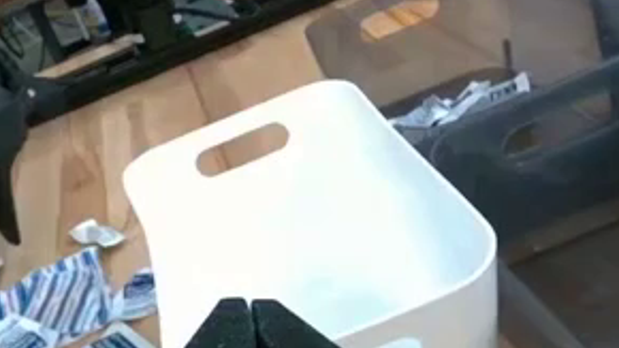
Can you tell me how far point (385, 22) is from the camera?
51.7 centimetres

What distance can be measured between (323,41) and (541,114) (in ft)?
0.695

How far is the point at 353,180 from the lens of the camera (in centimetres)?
41.9

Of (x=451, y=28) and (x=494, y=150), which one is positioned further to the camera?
(x=451, y=28)

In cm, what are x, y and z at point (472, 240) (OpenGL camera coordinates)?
(6.0, -2.5, -27.3)

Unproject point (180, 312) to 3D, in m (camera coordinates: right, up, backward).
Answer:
(-0.063, -0.068, -0.332)

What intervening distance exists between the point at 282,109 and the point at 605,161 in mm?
163

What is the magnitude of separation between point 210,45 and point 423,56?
0.291 metres

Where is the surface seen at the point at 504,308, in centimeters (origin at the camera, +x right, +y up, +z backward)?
(7.7, -5.4, -29.1)

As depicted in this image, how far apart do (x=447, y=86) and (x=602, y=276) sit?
0.234m

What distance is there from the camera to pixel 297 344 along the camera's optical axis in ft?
0.288

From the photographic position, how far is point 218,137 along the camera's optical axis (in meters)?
0.396

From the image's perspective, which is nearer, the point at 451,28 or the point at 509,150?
the point at 509,150

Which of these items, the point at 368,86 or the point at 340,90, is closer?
the point at 340,90

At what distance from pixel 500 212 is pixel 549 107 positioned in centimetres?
5.2

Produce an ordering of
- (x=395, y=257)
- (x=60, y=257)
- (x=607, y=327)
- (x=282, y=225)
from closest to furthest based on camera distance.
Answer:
(x=607, y=327) → (x=395, y=257) → (x=282, y=225) → (x=60, y=257)

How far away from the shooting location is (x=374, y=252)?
0.387m

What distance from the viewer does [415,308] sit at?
237mm

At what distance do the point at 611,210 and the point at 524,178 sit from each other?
0.053 meters

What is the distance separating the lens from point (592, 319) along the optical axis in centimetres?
31.4

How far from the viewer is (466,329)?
0.253m

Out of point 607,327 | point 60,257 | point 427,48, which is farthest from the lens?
point 427,48

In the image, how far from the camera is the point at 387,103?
0.538 metres
